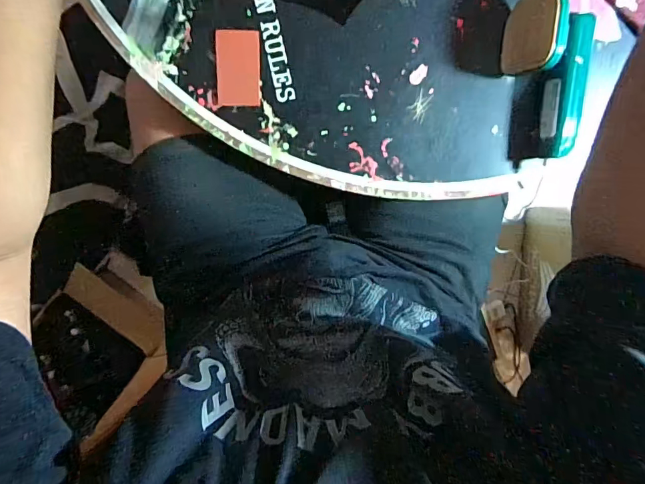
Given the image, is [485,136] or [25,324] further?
[485,136]

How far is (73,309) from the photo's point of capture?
2.857ft

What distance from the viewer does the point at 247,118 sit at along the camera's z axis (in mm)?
525

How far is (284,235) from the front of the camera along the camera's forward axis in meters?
0.567

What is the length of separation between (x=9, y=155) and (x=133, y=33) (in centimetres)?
38.2

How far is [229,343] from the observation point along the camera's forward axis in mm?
362

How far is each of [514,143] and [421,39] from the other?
0.172m

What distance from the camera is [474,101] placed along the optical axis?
0.524m

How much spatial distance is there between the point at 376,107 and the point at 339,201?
134mm

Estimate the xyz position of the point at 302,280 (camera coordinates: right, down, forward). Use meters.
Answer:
(-0.022, 0.043, 0.478)

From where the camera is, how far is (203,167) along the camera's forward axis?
21.80 inches

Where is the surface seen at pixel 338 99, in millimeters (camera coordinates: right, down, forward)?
(20, -175, 524)

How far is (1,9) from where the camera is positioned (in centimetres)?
14.5

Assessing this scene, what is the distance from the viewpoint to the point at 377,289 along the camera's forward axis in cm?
48.0

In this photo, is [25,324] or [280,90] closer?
[25,324]

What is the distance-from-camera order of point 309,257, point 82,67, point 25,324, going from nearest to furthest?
point 25,324
point 309,257
point 82,67

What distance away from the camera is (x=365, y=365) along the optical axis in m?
0.390

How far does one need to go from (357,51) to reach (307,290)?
0.956 ft

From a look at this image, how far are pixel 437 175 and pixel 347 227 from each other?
0.134 metres

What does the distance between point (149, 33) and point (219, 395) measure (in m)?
0.430

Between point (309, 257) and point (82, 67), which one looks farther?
point (82, 67)

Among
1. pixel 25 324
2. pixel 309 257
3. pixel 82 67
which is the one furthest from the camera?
pixel 82 67

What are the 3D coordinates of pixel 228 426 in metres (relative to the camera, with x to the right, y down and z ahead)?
(-0.066, 0.130, 0.303)
